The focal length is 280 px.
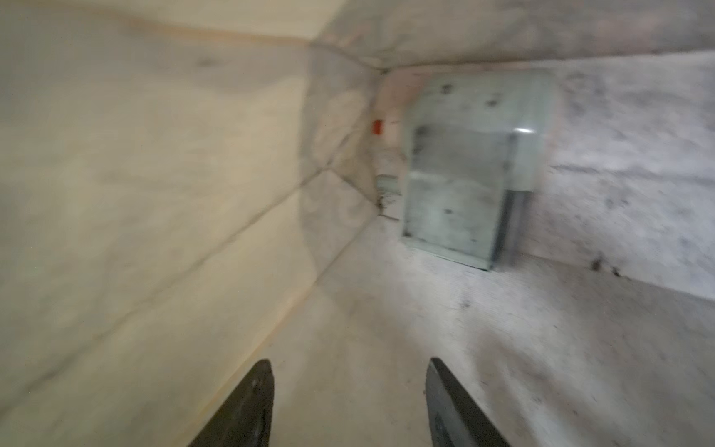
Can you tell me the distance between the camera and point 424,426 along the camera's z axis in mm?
125

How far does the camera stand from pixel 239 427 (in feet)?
0.227

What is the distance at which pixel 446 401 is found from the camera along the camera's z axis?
7.7 cm

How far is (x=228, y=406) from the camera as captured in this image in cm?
7.3

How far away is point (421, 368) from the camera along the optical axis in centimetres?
14.4
